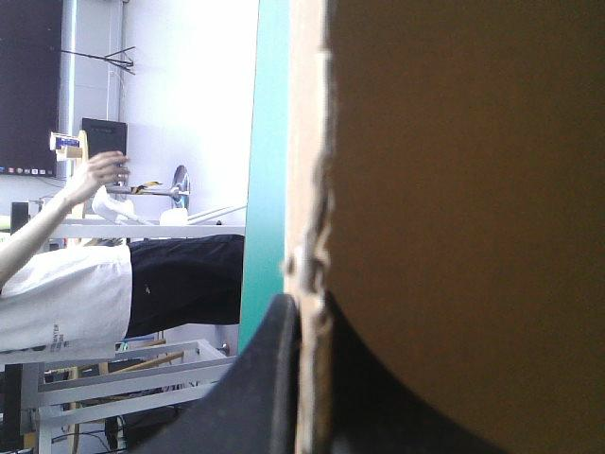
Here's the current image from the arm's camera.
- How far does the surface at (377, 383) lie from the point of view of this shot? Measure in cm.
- It's about 8 centimeters away.
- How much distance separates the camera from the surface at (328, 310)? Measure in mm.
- Its depth is about 103 millimeters.
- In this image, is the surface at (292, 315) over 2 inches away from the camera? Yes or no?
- Yes
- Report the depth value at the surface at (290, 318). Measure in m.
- Its depth is about 0.10 meters.
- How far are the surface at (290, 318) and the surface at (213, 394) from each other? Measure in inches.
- roughly 1 inch
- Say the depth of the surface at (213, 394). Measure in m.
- Roughly 0.07 meters from the viewpoint.
